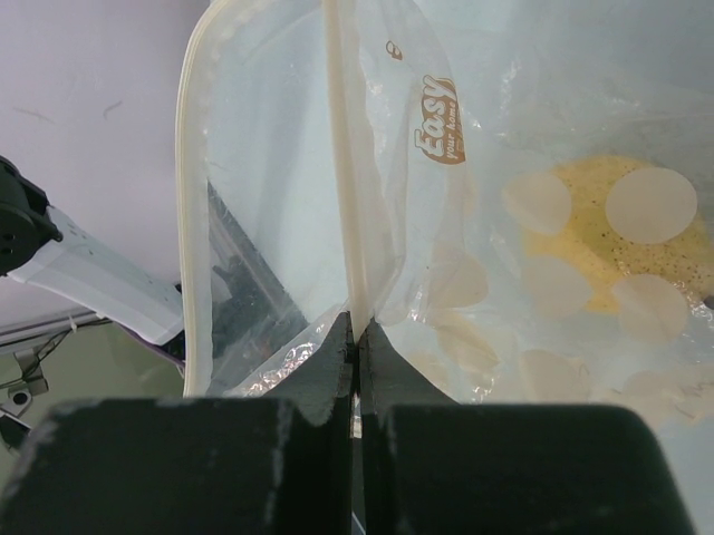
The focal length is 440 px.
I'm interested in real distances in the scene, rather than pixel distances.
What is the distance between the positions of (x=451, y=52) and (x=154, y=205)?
2.102ft

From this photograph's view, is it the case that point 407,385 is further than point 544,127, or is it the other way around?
point 544,127

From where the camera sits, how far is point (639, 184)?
0.238 metres

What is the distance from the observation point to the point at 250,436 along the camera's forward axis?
35mm

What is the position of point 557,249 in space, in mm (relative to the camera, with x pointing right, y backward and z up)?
(121, -276, 13)

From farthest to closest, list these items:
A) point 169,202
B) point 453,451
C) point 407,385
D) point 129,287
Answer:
point 169,202, point 129,287, point 407,385, point 453,451

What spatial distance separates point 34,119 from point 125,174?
144 millimetres

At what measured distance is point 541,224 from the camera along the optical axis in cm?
28.2

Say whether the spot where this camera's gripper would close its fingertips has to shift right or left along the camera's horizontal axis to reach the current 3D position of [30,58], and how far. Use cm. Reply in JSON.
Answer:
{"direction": "left", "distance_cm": 41.0}

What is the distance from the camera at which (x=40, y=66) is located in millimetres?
551

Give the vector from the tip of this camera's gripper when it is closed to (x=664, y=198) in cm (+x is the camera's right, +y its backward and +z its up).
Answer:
(16.0, -8.1, 5.4)

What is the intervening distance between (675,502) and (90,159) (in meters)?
0.787

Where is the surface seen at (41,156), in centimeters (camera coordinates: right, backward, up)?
(-45.6, -62.1, 16.0)

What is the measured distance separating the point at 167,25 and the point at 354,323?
2.099 feet

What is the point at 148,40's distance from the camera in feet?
1.959

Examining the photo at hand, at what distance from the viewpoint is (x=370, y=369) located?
0.318ft

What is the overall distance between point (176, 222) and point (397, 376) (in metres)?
0.826

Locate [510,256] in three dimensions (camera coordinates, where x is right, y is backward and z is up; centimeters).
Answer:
(10.1, -30.5, 0.9)

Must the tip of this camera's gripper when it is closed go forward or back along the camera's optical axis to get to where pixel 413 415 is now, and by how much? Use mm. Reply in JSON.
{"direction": "back", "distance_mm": 113}

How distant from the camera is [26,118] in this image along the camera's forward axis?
1.904 feet

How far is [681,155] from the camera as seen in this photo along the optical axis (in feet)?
0.736

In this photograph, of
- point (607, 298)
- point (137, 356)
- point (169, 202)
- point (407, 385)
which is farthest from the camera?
point (137, 356)

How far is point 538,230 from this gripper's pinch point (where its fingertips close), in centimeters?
18.1

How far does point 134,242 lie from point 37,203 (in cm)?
45.4

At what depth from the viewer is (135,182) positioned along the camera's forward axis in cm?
72.9

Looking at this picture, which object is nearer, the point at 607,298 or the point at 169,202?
the point at 607,298

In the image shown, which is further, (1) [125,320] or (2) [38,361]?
(2) [38,361]
